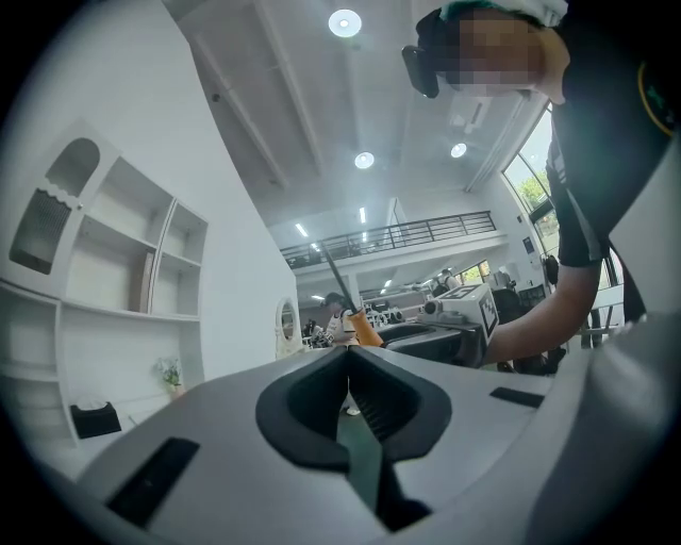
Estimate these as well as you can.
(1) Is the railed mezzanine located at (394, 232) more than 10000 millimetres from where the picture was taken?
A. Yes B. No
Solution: B. No
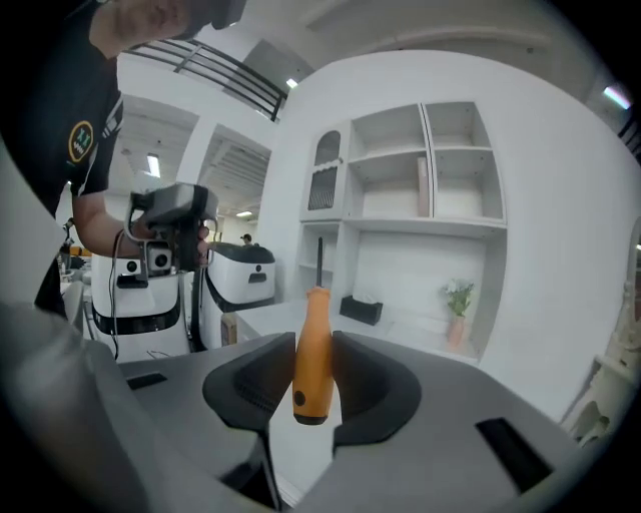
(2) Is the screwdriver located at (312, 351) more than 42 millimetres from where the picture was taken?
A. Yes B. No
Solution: A. Yes
